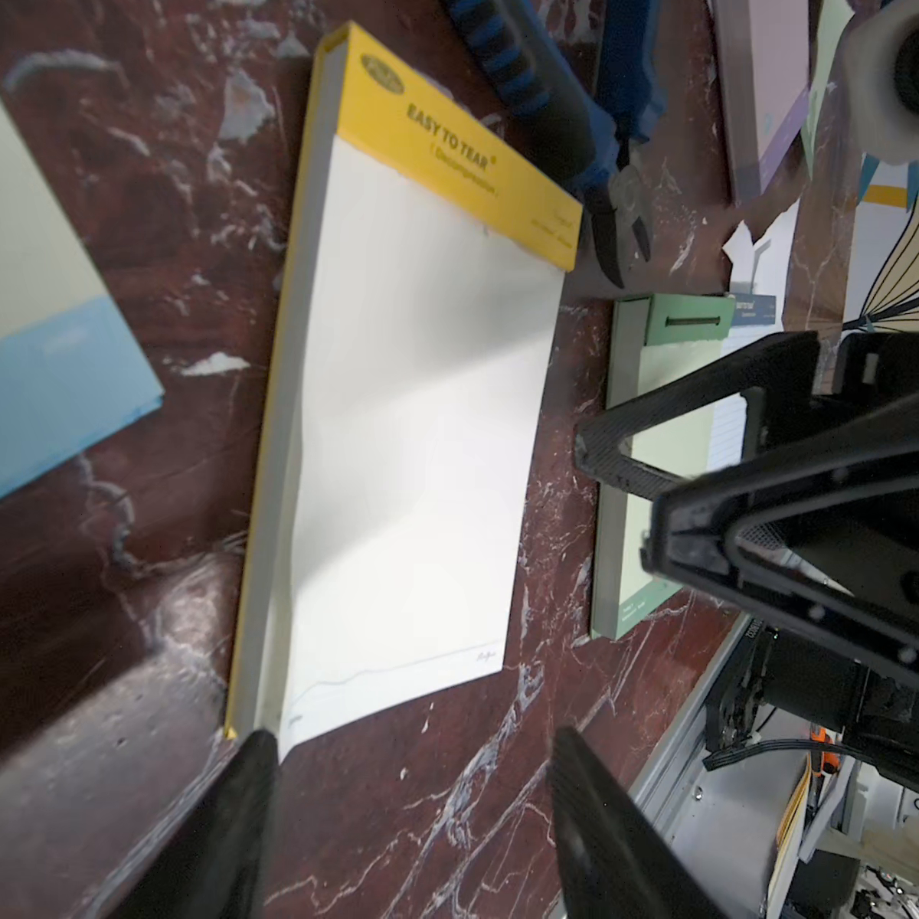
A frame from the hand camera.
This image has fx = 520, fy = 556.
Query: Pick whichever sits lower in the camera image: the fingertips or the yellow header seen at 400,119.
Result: The fingertips.
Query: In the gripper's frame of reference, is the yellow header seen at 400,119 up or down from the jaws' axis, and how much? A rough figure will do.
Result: 4 in up.
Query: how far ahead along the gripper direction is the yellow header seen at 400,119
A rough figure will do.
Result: 3 in.
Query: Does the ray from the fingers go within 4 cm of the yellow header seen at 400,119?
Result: No.
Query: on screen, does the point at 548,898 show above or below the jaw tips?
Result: Below.
